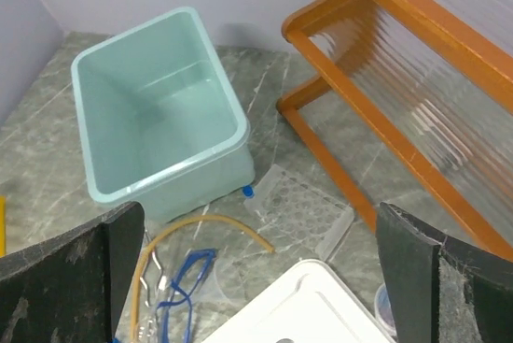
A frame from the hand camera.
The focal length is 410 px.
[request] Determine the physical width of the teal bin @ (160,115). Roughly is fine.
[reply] About 21 centimeters, judging by the image.
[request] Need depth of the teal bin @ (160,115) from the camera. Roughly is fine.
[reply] I'd say 72 centimeters.
